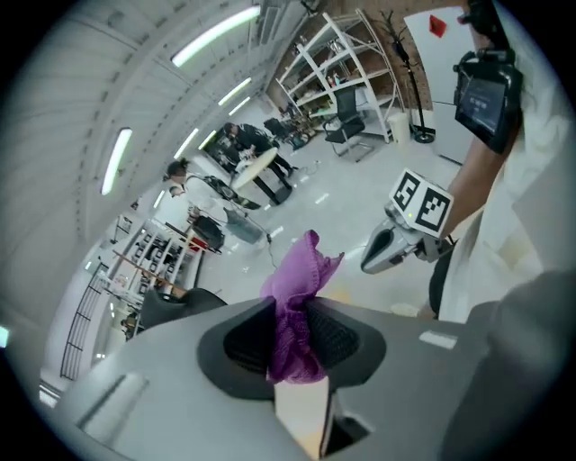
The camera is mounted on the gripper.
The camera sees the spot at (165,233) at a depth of 2.92 m.
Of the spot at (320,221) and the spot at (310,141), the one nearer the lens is the spot at (320,221).
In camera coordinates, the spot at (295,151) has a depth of 3.60 m.
